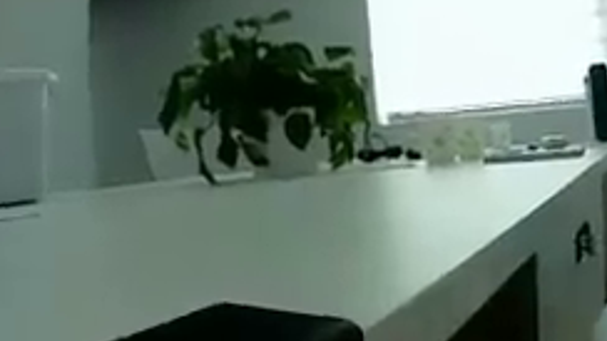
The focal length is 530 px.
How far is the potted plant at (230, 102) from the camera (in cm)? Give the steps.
Real size ≈ 39.5 cm
Endpoints: (161, 116), (359, 79)
Size in the image = √((359 - 161)² + (116 - 79)²) = 201 px
Depth = focal length × real size / size in the image = 530 × 39.5 / 201 = 104.2 cm
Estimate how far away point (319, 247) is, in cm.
26.2
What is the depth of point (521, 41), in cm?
235.7
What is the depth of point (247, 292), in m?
0.185
